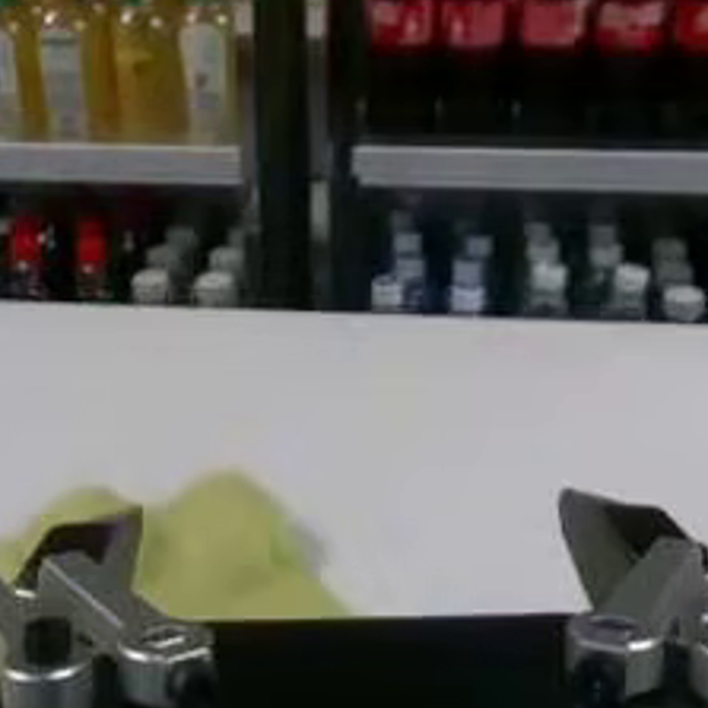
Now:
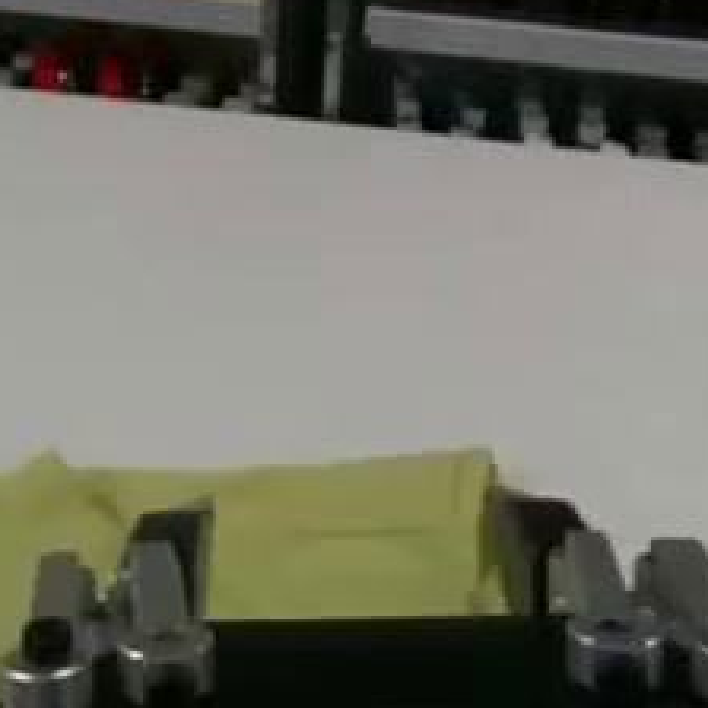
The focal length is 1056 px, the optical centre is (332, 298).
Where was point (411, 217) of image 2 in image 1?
[405, 430]
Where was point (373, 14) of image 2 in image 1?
[359, 152]
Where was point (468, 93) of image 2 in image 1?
[471, 220]
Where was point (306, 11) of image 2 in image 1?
[288, 156]
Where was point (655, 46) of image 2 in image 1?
[665, 161]
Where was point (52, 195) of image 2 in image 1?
out of view
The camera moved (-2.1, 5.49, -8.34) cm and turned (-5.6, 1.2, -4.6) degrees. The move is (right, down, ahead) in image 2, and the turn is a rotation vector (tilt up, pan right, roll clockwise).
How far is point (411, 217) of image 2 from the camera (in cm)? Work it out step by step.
Match in image 1: (405, 430)
Lens distortion: small
Without the rotation = (405, 430) rotated by (5.6, -1.2, 4.6) degrees = (376, 331)
Parallax in y = 331 − 217 = 114 px
Pixels from centre = 331 − 298 = 33 px
Depth = (focal length × move down − pixels from centre × move ahead) ÷ parallax = (1056 × 5.49 − 33 × (-8.34)) ÷ 114 = (5797.44 − (-275.22)) ÷ 114 = 6072.66 ÷ 114 = 53.3 cm
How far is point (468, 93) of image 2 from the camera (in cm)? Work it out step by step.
Match in image 1: (471, 220)
Lens distortion: small
Without the rotation = (471, 220) rotated by (5.6, -1.2, 4.6) degrees = (460, 126)
Parallax in y = 126 − 93 = 33 px
Pixels from centre = 126 − 298 = -172 px
Depth = (focal length × move down − pixels from centre × move ahead) ÷ parallax = (1056 × 5.49 − (-172) × (-8.34)) ÷ 33 = (5797.44 − 1434.48) ÷ 33 = 4362.96 ÷ 33 = 132.2 cm
